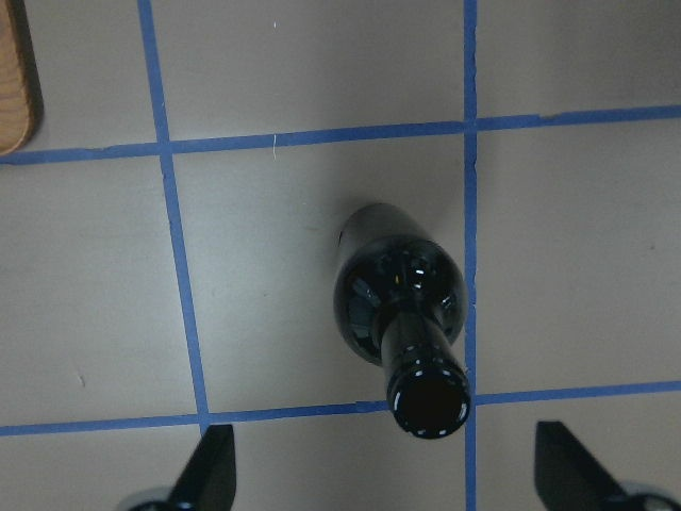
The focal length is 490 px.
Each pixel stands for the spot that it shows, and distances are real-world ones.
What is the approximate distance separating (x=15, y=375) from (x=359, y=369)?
30.3cm

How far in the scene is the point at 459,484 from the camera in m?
0.462

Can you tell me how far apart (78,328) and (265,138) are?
0.230 metres

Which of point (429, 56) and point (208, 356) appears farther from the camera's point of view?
point (208, 356)

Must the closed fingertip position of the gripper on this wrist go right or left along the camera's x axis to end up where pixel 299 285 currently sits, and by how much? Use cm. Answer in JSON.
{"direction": "left", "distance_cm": 5.0}

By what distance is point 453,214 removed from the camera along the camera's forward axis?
0.400 metres

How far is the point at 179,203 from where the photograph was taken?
0.397m

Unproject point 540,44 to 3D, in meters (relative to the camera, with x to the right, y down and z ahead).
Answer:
(0.146, -0.158, 0.369)

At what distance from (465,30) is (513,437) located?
13.80 inches

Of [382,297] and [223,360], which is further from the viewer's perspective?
[223,360]

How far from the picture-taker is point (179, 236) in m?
0.403

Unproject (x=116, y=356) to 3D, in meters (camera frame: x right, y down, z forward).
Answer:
(-0.199, 0.089, 0.428)

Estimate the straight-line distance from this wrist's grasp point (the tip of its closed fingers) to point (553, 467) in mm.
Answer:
53

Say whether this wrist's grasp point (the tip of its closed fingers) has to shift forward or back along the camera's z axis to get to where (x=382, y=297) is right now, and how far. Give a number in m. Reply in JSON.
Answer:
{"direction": "forward", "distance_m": 0.073}

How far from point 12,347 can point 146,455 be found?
15.1 centimetres

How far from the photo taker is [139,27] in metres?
0.365

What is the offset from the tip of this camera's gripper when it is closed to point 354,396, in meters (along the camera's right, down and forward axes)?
(-0.003, 0.068, 0.279)

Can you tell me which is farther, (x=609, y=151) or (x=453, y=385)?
(x=609, y=151)

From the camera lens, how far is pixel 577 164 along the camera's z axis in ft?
1.283

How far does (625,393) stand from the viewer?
441mm

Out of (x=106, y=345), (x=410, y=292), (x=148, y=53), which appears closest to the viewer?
(x=410, y=292)

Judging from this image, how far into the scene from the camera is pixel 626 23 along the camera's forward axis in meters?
0.366

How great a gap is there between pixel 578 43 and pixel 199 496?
39.5cm

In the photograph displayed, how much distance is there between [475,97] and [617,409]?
307 millimetres

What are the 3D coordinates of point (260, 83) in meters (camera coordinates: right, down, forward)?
(-0.065, -0.130, 0.375)

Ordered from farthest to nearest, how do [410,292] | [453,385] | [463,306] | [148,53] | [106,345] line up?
1. [106,345]
2. [148,53]
3. [463,306]
4. [410,292]
5. [453,385]

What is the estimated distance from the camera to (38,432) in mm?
446
